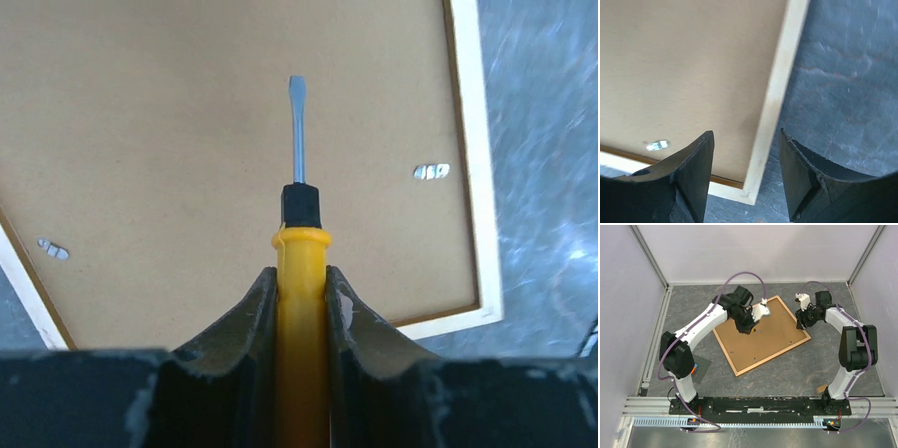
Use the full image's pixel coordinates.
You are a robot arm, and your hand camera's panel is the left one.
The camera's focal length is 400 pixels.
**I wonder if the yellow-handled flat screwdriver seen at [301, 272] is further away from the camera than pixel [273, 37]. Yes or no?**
No.

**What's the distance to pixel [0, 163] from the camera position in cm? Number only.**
26.3

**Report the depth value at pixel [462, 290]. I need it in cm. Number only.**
29.8

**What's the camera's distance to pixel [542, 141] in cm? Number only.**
27.0

